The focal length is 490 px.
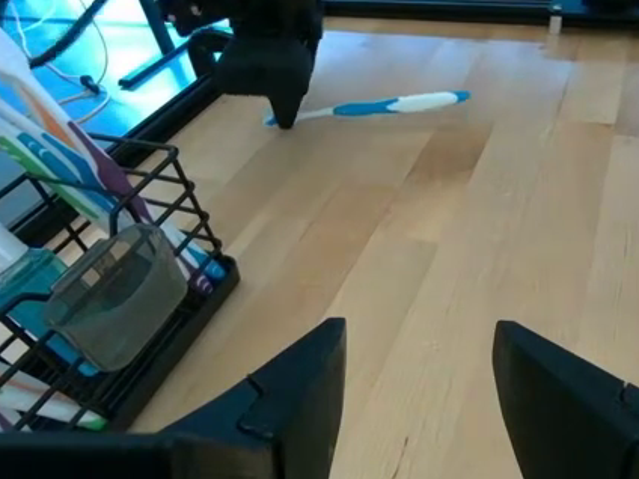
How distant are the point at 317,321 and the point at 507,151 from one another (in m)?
0.21

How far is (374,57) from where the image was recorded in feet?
1.77

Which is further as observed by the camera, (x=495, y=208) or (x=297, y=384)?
(x=495, y=208)

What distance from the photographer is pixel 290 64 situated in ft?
1.11

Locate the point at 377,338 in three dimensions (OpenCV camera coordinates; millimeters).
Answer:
(34, 57, 277)

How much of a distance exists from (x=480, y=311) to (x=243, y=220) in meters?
0.19

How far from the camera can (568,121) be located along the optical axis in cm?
39.1

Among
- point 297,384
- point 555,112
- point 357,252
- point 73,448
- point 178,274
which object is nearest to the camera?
point 73,448

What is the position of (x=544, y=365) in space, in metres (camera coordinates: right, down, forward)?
(0.038, 0.021, 0.077)

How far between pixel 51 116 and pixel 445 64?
0.39 m

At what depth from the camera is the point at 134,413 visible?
0.27 meters

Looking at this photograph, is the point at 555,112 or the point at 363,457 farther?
the point at 555,112

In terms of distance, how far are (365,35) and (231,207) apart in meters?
0.32

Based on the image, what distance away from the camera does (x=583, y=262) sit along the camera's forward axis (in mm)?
284

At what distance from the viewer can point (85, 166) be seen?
0.25 m

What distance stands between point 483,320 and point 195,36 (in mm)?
474

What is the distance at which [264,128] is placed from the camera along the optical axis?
47.2 centimetres

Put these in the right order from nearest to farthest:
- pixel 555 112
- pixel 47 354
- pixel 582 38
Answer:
1. pixel 47 354
2. pixel 555 112
3. pixel 582 38

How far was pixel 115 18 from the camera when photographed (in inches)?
140.40

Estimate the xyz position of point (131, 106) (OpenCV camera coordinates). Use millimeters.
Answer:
(-964, -691, 2672)

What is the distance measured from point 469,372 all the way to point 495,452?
43mm

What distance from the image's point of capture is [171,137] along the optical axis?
488 mm

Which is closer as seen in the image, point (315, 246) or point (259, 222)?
point (315, 246)
